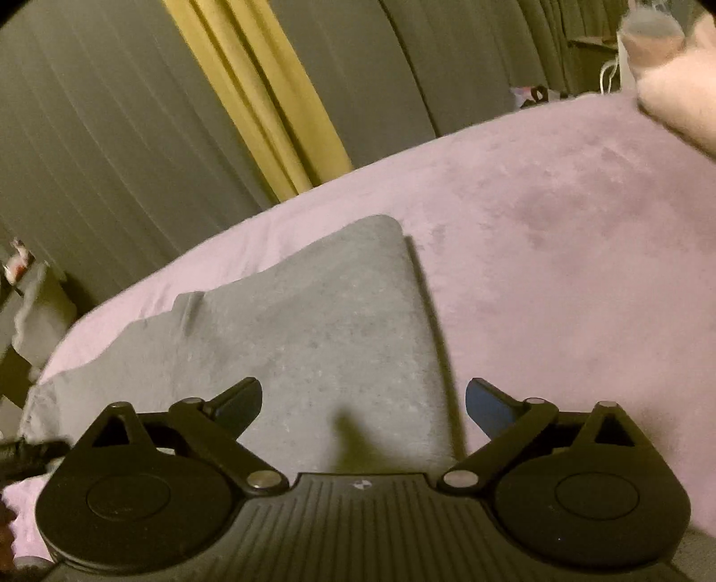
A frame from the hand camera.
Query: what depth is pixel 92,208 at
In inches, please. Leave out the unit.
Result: 43.5
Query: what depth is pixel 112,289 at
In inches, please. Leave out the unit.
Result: 56.6
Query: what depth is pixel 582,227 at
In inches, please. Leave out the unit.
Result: 10.4
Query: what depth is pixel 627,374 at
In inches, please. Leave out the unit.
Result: 6.8
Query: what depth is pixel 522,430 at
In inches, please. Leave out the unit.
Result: 2.9
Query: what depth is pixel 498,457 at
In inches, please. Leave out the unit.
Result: 2.5
